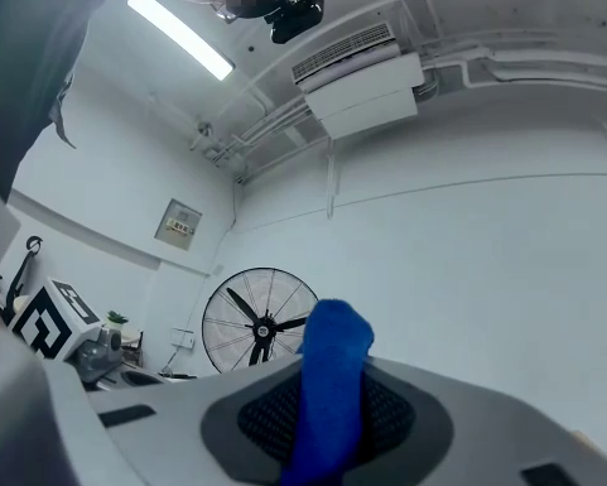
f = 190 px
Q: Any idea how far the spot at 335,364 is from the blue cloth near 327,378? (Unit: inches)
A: approximately 0.3 in
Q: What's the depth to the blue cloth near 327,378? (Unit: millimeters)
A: approximately 75 mm
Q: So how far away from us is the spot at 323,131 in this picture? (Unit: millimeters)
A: approximately 2227 mm
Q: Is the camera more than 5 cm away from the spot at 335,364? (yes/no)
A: yes
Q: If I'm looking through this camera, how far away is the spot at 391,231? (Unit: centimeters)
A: approximately 123.8 cm
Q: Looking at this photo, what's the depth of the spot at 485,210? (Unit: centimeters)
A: approximately 86.5 cm
